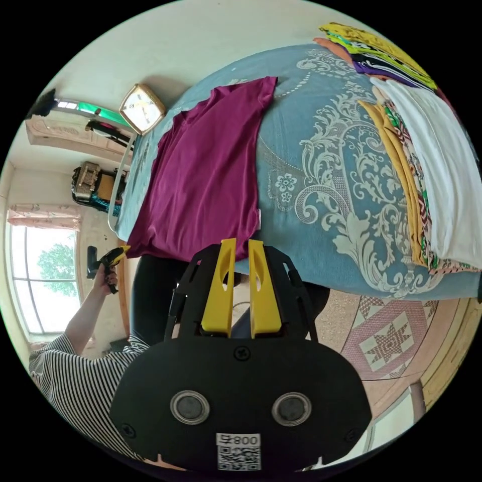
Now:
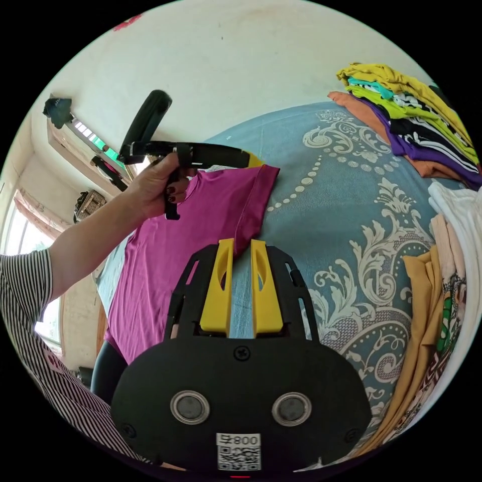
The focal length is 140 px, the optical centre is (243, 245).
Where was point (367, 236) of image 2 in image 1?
[339, 98]
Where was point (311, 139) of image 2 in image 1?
[302, 65]
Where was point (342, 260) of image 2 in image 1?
[327, 105]
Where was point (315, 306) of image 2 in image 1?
[319, 120]
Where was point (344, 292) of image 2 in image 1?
[332, 115]
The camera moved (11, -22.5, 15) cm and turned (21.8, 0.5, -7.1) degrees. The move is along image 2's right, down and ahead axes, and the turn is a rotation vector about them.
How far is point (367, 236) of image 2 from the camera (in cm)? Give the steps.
Same point in image 1: (339, 98)
Lens distortion: too large to triangulate
Estimated depth ≈ 13.6 cm
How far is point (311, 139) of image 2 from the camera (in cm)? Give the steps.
Same point in image 1: (302, 65)
Lens distortion: too large to triangulate
Estimated depth ≈ 26.2 cm
